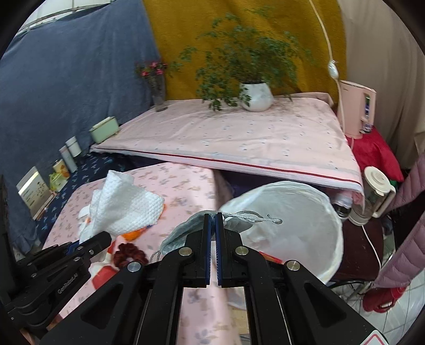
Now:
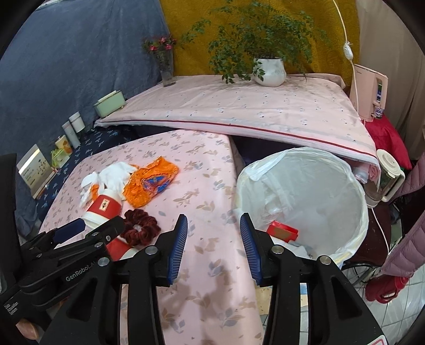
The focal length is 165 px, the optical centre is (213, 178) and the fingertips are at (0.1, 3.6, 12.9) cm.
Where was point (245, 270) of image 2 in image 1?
[218, 299]
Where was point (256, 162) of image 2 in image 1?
[234, 200]
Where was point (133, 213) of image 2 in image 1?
[125, 246]
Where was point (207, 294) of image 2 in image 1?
[186, 317]
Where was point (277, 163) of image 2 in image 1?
[255, 198]
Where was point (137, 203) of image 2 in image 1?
[128, 237]
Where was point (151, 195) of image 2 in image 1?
[140, 229]
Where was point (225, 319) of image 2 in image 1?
[201, 337]
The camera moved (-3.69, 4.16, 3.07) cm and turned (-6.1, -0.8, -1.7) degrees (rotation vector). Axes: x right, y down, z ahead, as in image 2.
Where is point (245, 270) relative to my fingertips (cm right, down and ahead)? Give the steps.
In image 1: (218, 299)
Lens distortion: too large to triangulate
Depth by eye: about 19.8 cm
Right of the camera: about 4.3 cm
Down from the camera: about 12.6 cm
From the fingertips = (right, down, depth) - fingertips = (4.3, 12.6, 19.8) - (0.1, 3.6, 12.9) = (4.2, 9.0, 6.9) cm
Between the fingers? no
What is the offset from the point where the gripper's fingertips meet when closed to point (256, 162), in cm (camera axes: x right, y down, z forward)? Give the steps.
In image 1: (234, 200)
Lens distortion: small
Corrected for the turn = (234, 200) rotated by (6.1, 0.8, 1.7) degrees = (236, 183)
Disparity in y = 183 - 162 = 21 px
Pixels from centre = 183 - 178 = 5 px
Depth = (focal length * move down - pixels from centre * move ahead) / disparity = (165 * 4.16 - 5 * 3.07) / 21 = (686.4 - 15.35) / 21 = 671.05 / 21 = 32.0 cm
Right of the camera: about 8.5 cm
Down from the camera: about -3.1 cm
From the fingertips = (right, down, depth) - fingertips = (8.5, -3.1, 32.0) - (0.1, 3.6, 12.9) = (8.4, -6.7, 19.1) cm
Between the fingers? no
